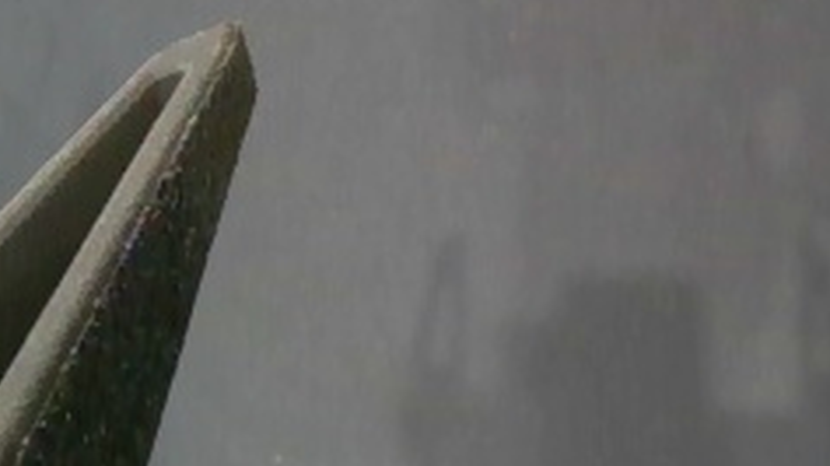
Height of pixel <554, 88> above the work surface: 0.0 in
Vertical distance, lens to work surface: 13.3 in
